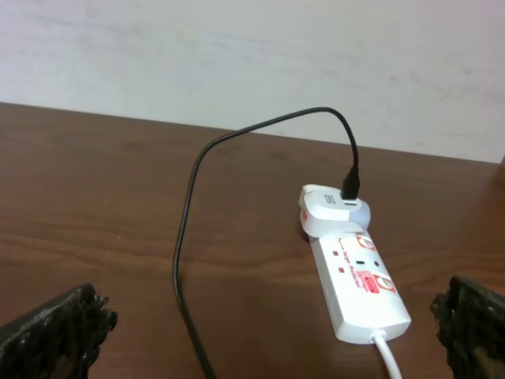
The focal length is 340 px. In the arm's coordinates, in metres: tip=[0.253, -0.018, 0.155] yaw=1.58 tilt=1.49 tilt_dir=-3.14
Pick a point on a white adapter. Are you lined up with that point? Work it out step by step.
White adapter: at (330, 205)
Going straight down, the gripper lands: below the image
Gap right in the image ≈ 0.081 m
Gap up in the image ≈ 0.234 m
Image right, in the arm's axes = (cos(yaw), sin(yaw)) = (cos(1.58), sin(1.58)) = (-0.009, 1.000)
Image up, in the arm's axes = (-sin(yaw), cos(yaw)) = (-1.000, -0.009)
Move = gap right × image right + gap up × image up = 0.081 × (-0.009, 1.000) + 0.234 × (-1.000, -0.009) = (-0.235, 0.079) m
Target = tip + move = (0.253, -0.018) + (-0.235, 0.079) = (0.018, 0.061) m
Length of the move = √((-0.235)² + 0.079²) = 0.248 m
Lined up (within 0.02 m)? 0.248 ≥ 0.02, so no
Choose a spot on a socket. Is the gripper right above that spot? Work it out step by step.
Socket: at (357, 278)
Going straight down, the gripper lands: below the image
Gap right in the image ≈ 0.103 m
Gap up in the image ≈ 0.166 m
Image right, in the arm's axes = (cos(yaw), sin(yaw)) = (cos(1.58), sin(1.58)) = (-0.009, 1.000)
Image up, in the arm's axes = (-sin(yaw), cos(yaw)) = (-1.000, -0.009)
Move = gap right × image right + gap up × image up = 0.103 × (-0.009, 1.000) + 0.166 × (-1.000, -0.009) = (-0.167, 0.102) m
Target = tip + move = (0.253, -0.018) + (-0.167, 0.102) = (0.086, 0.084) m
Length of the move = √((-0.167)² + 0.102²) = 0.196 m
Lined up (within 0.02 m)? 0.196 ≥ 0.02, so no
